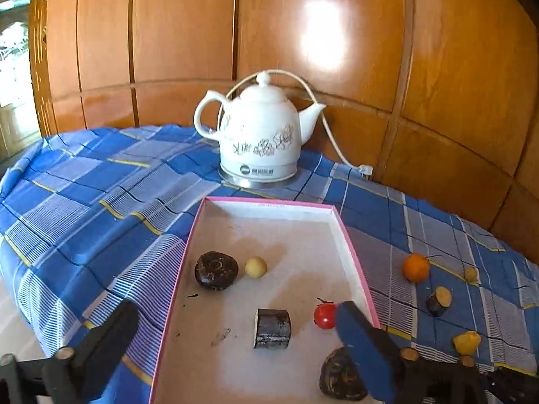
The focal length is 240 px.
- A shout from the camera bounces off each object. Which of the cherry tomato at (323,315) or the white kettle sends its echo back quicker?
- the cherry tomato
- On a slide of this picture viewed from its reverse side, which way from the cherry tomato at (323,315) is the dark round fruit at (216,270), left or right?
- right
- If you crop this photo from the bottom edge upward, is the white kettle the last of the two to be cut away, compared with the cherry tomato at (323,315)?
- yes
- Pulled directly away from the camera, would the cherry tomato at (323,315) lead the way ahead of the white kettle?
- no
